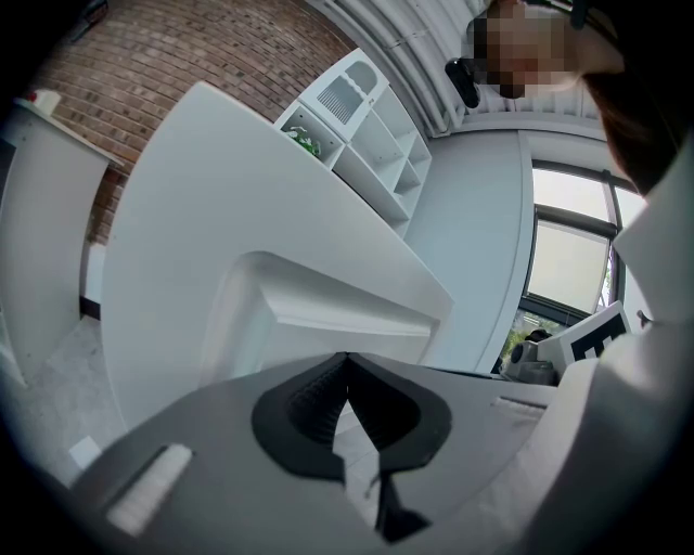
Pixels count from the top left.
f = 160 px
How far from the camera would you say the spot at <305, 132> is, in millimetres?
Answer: About 546 mm
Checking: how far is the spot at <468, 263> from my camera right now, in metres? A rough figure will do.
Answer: About 1.01 m
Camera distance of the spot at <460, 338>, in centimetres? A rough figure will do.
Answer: About 91 cm
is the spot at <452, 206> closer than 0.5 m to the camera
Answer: No
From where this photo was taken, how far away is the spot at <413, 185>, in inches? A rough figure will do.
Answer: About 46 in
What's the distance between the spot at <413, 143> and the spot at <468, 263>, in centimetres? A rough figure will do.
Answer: About 103 cm
